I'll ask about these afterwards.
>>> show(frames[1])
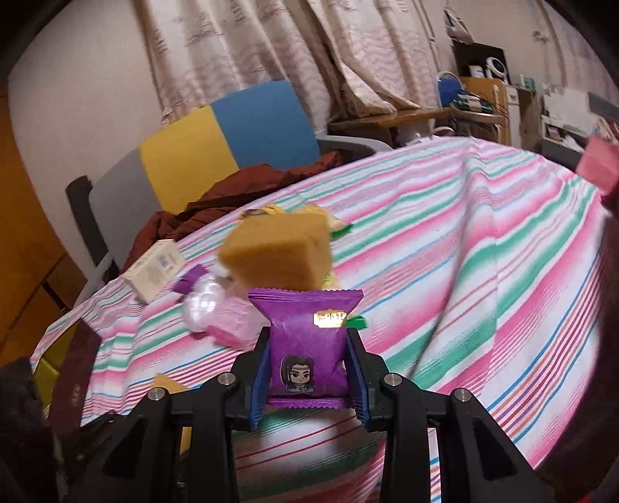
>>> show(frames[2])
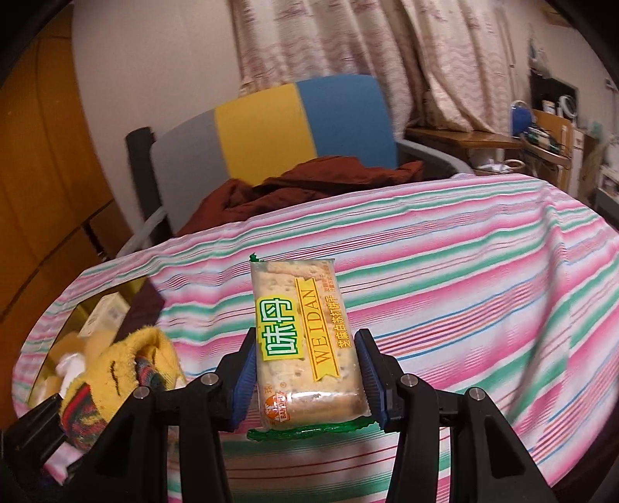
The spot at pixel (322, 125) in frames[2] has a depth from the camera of 86.0 cm.
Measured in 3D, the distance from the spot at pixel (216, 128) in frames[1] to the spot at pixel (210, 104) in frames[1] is 15.1 cm.
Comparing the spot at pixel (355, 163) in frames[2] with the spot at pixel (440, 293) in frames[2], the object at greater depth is the spot at pixel (355, 163) in frames[2].
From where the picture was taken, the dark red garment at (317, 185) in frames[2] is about 57.3 cm away.
